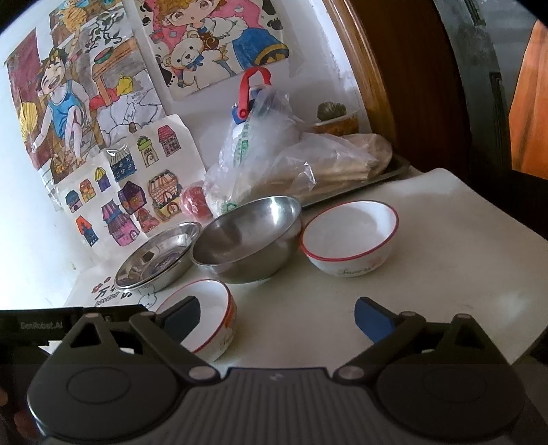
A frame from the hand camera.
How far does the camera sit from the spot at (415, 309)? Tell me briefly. Looking through the camera, the spot at (415, 309) is about 158 mm away.
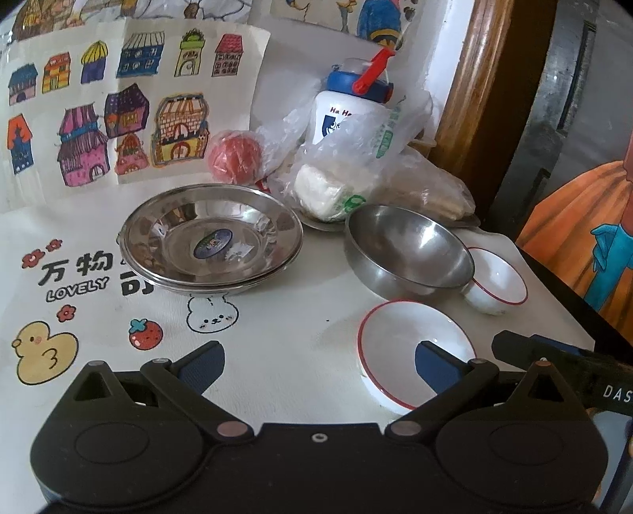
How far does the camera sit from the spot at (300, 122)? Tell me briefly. Looking through the camera, the spot at (300, 122) is about 376 mm away.
